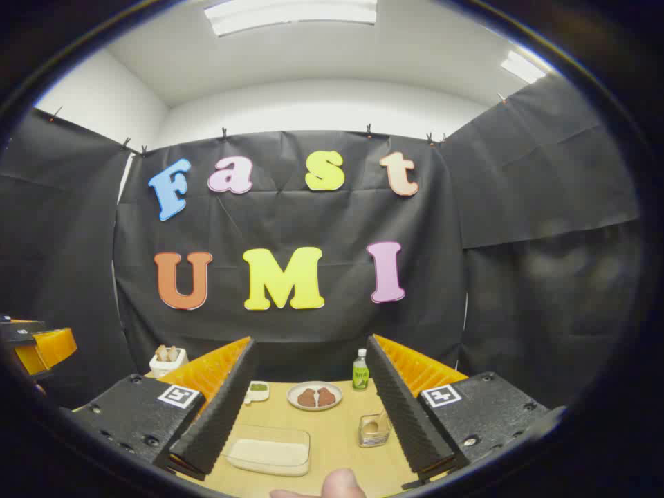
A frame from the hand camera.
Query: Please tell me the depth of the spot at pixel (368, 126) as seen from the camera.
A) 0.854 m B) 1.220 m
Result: B
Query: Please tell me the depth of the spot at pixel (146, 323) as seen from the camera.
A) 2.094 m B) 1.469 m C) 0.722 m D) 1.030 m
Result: C
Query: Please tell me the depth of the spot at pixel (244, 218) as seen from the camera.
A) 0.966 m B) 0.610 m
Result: A
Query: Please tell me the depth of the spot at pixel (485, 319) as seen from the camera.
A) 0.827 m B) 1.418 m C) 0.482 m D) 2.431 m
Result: A
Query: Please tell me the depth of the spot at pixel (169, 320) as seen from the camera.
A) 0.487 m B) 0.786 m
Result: B
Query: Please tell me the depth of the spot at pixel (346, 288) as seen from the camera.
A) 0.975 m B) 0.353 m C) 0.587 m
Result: A
